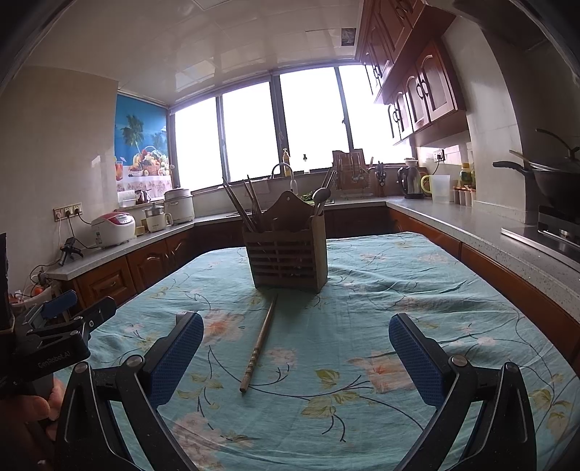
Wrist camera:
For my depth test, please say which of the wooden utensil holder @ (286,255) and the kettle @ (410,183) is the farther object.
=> The kettle.
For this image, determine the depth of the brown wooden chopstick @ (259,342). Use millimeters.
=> 258 millimeters.
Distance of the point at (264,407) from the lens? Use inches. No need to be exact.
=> 6 inches.
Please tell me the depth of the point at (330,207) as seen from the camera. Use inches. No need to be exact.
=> 54 inches.
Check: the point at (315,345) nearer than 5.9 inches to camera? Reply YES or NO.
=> NO.
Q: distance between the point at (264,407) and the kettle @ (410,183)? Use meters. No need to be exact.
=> 1.60 meters.
